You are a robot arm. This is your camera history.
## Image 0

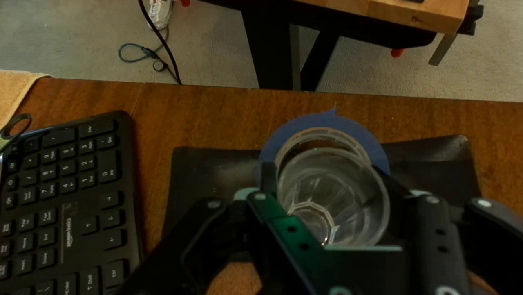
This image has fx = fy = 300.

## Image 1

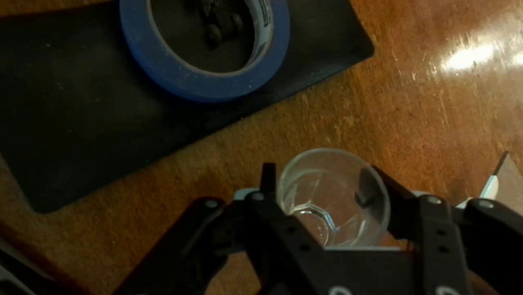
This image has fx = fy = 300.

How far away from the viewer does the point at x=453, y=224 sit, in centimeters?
9.8 centimeters
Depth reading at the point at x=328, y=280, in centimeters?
7.2 centimeters
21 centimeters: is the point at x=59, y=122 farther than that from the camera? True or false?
false
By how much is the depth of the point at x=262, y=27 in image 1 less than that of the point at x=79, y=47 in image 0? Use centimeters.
126.7 centimeters
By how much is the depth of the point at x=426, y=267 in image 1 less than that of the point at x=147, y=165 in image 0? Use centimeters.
24.0 centimeters
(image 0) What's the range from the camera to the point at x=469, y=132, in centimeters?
28.9 centimeters
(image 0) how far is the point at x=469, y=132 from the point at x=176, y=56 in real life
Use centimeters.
131.0 centimeters
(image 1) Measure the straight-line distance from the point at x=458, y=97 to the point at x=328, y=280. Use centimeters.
36.2 centimeters
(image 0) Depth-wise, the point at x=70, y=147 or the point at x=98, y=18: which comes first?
the point at x=70, y=147
